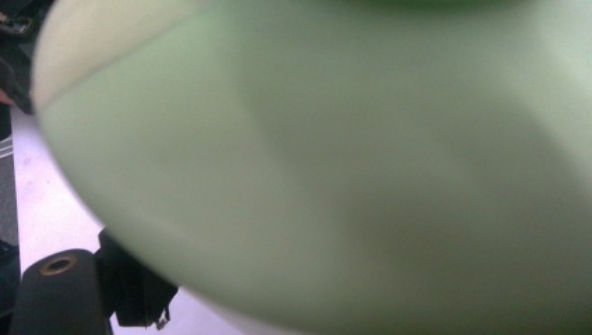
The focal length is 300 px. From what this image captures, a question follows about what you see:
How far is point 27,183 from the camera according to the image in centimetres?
23.8

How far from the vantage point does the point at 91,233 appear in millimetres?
215

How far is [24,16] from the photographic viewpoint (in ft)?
0.74

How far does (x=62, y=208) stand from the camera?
0.23 meters

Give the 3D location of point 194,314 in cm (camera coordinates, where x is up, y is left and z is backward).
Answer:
(-9.1, 6.2, -18.5)

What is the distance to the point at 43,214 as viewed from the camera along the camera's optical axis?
22.3 cm

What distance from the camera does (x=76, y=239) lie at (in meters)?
0.21

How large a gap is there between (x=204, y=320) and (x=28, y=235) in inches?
5.70

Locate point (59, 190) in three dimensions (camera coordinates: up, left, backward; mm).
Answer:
(-18, 184, -234)

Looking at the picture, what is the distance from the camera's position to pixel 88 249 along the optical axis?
0.684 ft

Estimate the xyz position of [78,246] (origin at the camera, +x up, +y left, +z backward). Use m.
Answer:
(-0.055, 0.150, -0.209)

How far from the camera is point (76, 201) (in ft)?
0.75

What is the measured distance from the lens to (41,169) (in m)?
0.24

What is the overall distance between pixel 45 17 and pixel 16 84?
0.208 ft

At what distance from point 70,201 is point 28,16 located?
14.4 centimetres
